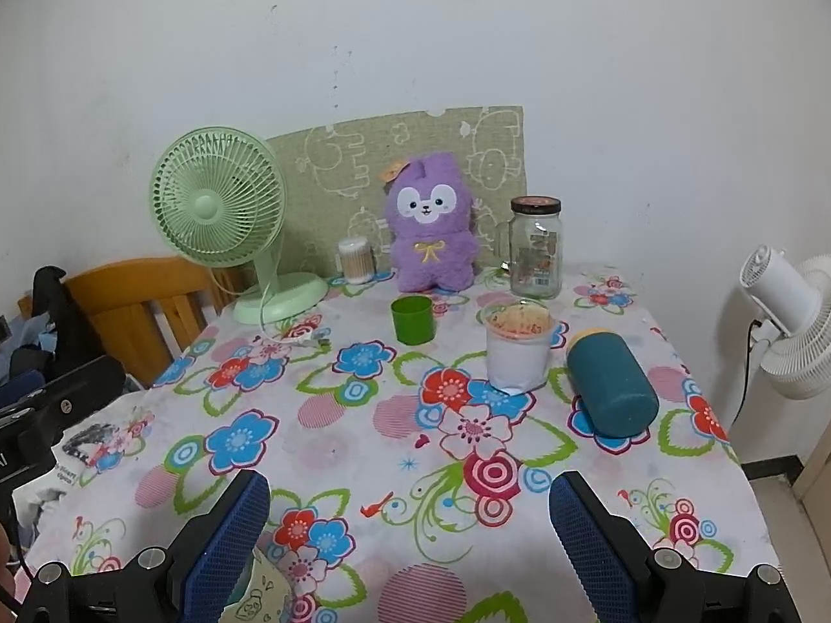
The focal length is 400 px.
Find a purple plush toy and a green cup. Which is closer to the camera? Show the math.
Purple plush toy: at (430, 200), depth ≈ 56.7 cm
Green cup: at (412, 310), depth ≈ 51.2 cm
Comparison: 51.2 < 56.7
Closer to the camera: green cup
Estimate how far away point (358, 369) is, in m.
0.466
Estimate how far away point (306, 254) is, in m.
0.724
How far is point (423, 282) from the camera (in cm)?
61.1
